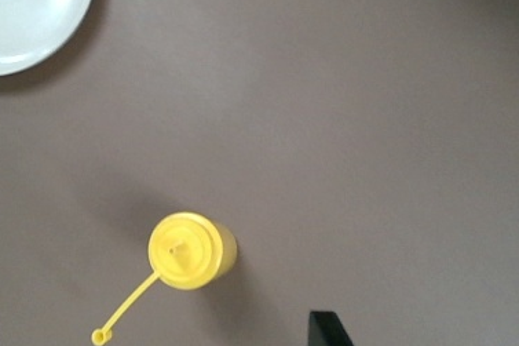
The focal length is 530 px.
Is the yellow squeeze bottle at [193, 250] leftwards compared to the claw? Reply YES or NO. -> NO
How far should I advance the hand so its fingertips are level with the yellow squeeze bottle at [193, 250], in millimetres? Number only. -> 156
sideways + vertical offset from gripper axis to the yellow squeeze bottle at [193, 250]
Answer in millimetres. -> 13 right, 33 down
